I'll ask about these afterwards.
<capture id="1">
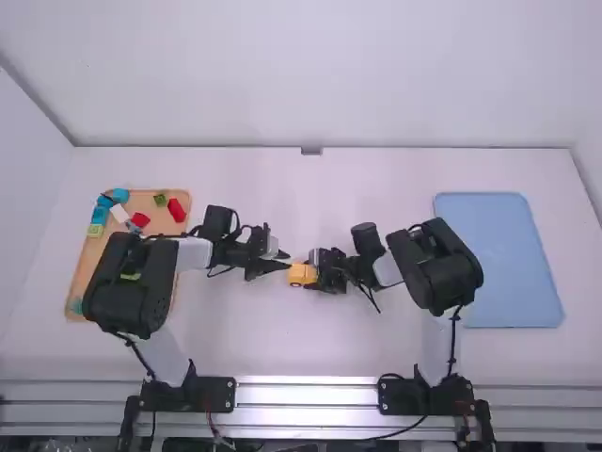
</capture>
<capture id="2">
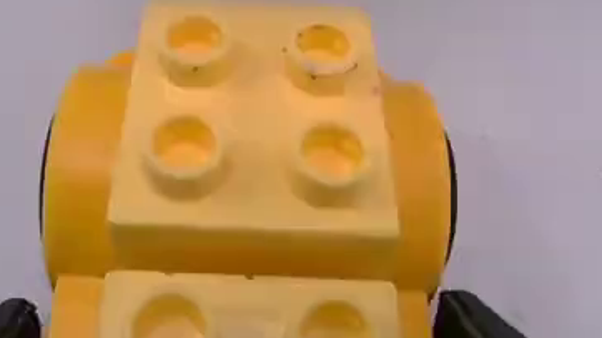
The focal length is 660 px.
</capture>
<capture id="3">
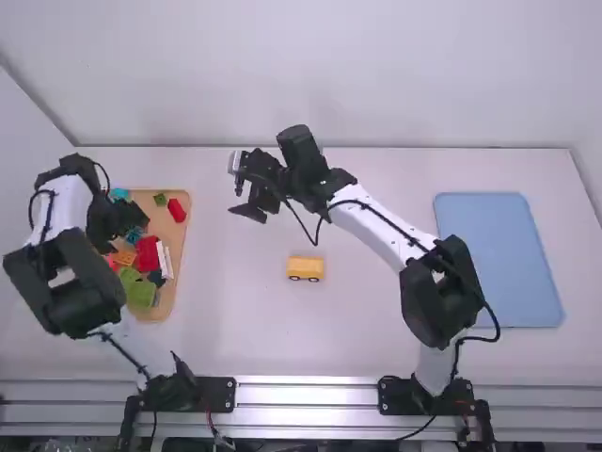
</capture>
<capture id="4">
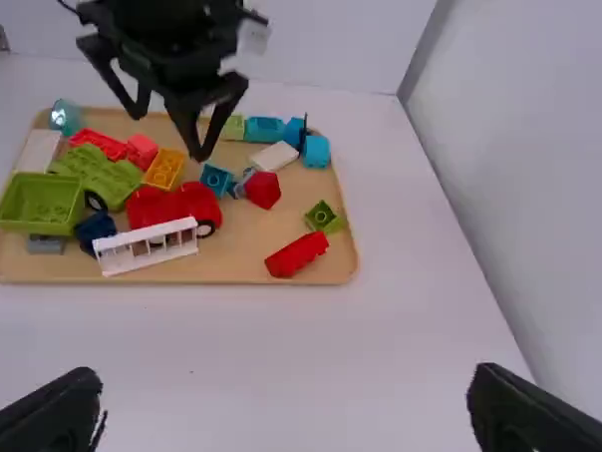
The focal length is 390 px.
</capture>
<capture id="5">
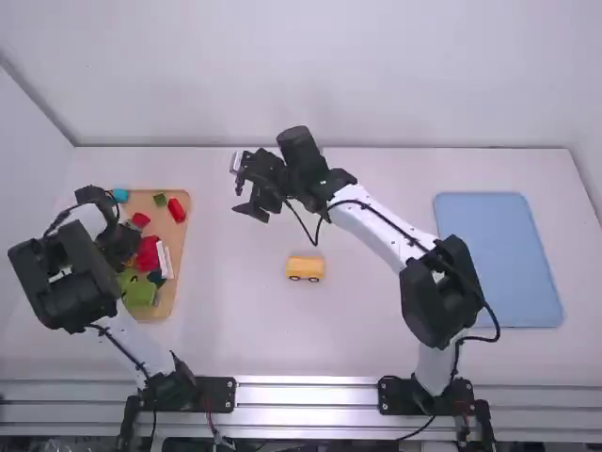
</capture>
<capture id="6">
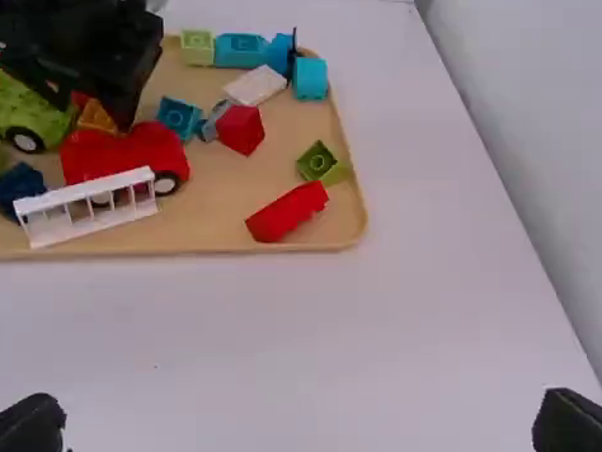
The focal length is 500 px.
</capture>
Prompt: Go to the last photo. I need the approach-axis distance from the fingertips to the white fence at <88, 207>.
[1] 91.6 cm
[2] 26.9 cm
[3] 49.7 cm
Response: 2

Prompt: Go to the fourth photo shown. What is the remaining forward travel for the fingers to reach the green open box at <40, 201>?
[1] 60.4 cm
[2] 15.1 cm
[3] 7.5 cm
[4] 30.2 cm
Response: 4

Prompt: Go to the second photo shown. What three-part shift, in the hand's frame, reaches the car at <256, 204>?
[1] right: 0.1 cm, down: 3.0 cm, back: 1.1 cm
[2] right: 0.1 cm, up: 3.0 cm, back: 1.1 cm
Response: 2

